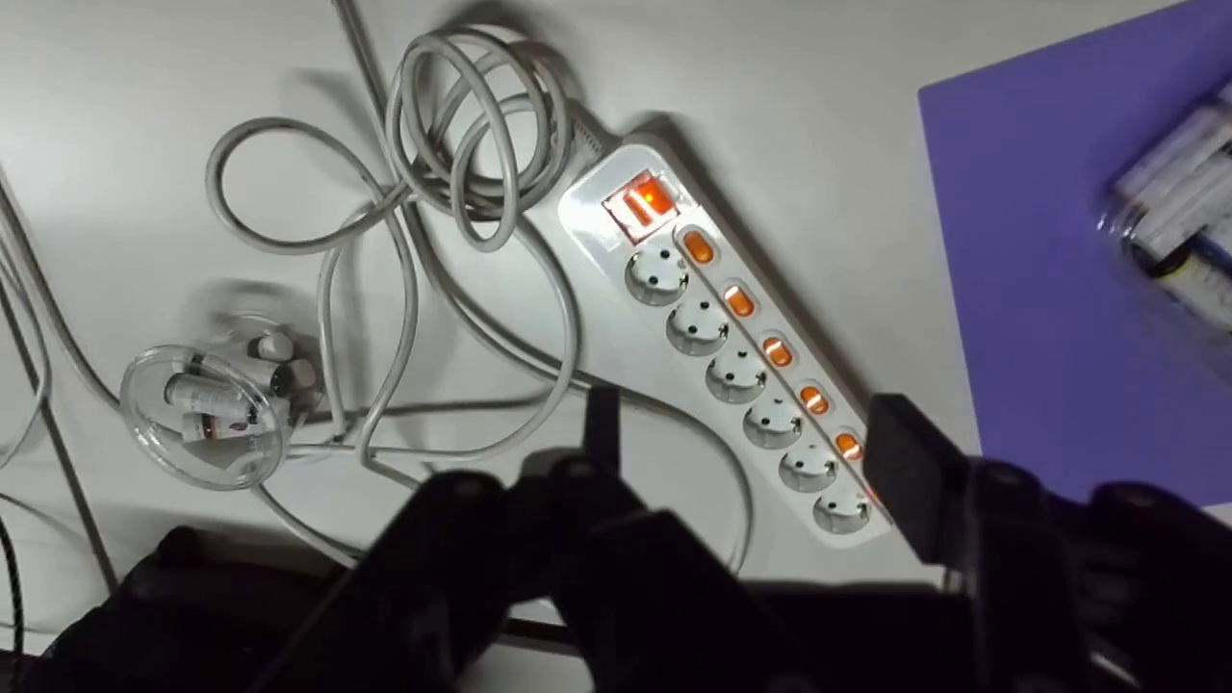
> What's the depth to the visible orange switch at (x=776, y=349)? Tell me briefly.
The distance from the camera to the visible orange switch at (x=776, y=349) is 44.3cm.
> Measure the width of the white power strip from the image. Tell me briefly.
To fit around the white power strip, the fingers should spread 8.6cm.
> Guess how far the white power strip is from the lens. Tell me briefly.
From the lens, the white power strip is about 41.8cm away.
